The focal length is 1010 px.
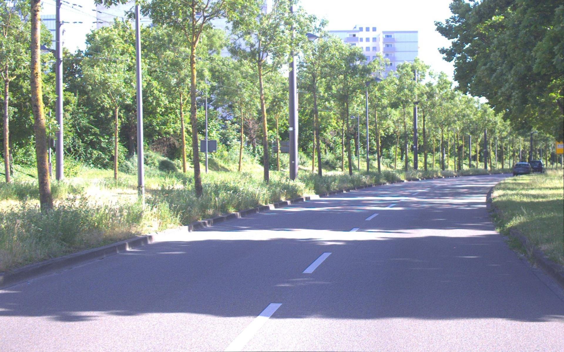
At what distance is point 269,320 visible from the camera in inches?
378

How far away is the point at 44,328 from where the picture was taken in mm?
9156

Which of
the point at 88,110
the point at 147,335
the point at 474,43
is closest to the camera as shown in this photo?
the point at 147,335

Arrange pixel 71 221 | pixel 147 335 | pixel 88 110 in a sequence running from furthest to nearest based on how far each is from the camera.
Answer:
1. pixel 88 110
2. pixel 71 221
3. pixel 147 335

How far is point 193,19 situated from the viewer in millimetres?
27381

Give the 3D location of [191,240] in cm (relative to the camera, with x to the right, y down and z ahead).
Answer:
(-162, 124, 1836)

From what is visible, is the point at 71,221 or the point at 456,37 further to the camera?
the point at 456,37

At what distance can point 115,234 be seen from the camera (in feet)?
54.5

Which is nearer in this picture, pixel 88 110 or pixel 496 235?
pixel 496 235

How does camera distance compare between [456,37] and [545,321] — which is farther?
[456,37]

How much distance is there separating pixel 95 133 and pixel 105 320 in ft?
235

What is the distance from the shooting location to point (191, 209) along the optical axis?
21.2 metres

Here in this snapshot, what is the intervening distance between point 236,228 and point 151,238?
451cm

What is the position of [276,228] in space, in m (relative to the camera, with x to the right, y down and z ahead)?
(-0.09, 1.21, 21.98)

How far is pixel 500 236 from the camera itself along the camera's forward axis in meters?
20.5

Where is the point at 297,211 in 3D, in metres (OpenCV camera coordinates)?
(0.48, 1.10, 28.61)

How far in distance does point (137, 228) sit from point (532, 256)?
268 inches

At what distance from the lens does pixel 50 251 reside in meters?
13.6

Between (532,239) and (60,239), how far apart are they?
8.52 meters

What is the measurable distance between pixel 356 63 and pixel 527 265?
31098 millimetres

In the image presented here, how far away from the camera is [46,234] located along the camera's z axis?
47.6 ft

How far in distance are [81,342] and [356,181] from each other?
40.8 meters

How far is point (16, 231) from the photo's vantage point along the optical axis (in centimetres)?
1315
